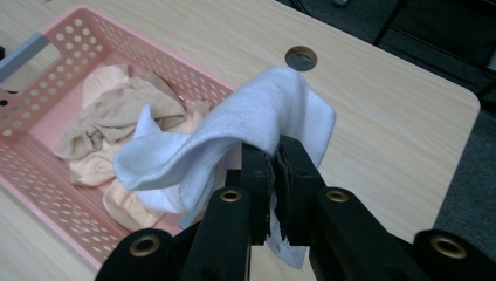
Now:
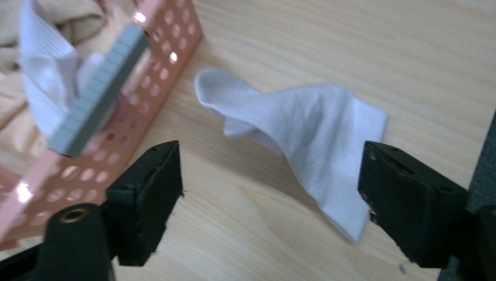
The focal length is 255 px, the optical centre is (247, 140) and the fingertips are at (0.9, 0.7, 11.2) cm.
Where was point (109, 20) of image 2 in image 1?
[188, 118]
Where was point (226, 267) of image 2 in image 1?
out of view
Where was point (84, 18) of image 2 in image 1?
[173, 116]
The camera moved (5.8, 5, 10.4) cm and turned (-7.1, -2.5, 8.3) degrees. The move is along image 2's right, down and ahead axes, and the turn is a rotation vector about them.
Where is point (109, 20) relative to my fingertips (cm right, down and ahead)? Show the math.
Same point in image 1: (188, 118)
Lens distortion: small
Corrected for the turn = (188, 118) rotated by (7.1, 2.5, -8.3) degrees = (194, 94)
Disparity in x = 194 - 109 = 85 px
Pixels from centre = 194 - 247 = -53 px
Depth = (focal length × move right - pixels from centre × move ahead) / disparity = (255 × 5.8 - (-53) × 10.4) / 85 = (1479 - (-551.2)) / 85 = 2030.2 / 85 = 23.9 cm
Right of the camera ≈ -13.1 cm
Down from the camera ≈ -11.3 cm
Offset = (right, down, depth) - fingertips = (-13.1, -11.3, 23.9) - (0.9, 0.7, 11.2) = (-14.0, -12.0, 12.7) cm
If I closed now, would that point be between the fingertips? no
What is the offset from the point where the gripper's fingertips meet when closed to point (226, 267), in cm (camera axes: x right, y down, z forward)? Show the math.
Same point in image 1: out of view, so can't triangulate
Estimated depth ≈ 18.0 cm
Right of the camera = (x - centre x) × depth / focal length = (226 - 247) × 18.0 / 255 = -1.5 cm
Down from the camera = (y - centre y) × depth / focal length = (267 - 140) × 18.0 / 255 = 9.0 cm
Offset = (right, down, depth) - fingertips = (-1.5, 9.0, 18.0) - (0.9, 0.7, 11.2) = (-2.4, 8.3, 6.8) cm
If I closed now, would that point be between the fingertips? no
